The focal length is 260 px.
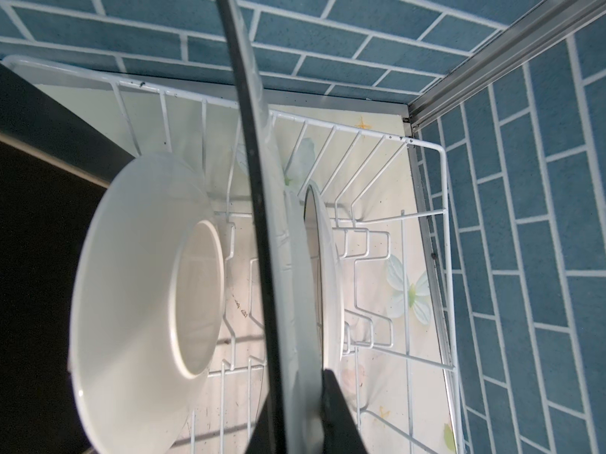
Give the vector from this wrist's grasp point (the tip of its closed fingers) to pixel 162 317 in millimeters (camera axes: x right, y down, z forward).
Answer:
(-69, -11, 35)

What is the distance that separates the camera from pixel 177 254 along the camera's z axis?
141mm

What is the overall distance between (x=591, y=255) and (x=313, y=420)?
0.376 metres

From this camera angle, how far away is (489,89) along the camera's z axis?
1.196ft

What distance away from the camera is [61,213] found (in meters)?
0.120

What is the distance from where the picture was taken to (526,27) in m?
0.298

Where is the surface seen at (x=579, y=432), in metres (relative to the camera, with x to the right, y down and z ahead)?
(0.323, 0.225, 0.290)

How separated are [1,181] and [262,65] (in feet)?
0.891

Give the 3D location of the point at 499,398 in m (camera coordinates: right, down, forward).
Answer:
(0.292, 0.240, 0.372)

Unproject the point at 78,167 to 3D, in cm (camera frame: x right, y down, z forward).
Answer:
(-11.4, -2.8, 13.0)

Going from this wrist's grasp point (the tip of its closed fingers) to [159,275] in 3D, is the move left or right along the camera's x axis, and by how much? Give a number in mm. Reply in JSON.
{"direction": "left", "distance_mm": 70}

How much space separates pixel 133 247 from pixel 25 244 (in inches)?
1.57

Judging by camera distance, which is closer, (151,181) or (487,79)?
(151,181)

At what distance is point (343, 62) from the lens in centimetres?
32.5

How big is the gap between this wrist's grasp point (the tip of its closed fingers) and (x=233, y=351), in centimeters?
19.8

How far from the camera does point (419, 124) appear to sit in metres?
0.458

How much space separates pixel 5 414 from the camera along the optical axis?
0.313 feet

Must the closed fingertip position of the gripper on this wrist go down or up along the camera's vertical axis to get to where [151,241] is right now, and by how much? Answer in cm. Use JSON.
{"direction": "up", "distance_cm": 4.7}

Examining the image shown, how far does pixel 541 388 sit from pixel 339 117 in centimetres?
42.6

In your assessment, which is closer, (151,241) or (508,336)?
(151,241)

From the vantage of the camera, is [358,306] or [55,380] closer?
[55,380]

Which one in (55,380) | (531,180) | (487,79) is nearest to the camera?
(55,380)

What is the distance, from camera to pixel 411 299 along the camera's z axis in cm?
37.0

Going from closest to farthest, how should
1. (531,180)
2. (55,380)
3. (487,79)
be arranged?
(55,380), (531,180), (487,79)

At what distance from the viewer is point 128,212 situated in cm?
11.6

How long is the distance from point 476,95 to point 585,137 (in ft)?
0.472
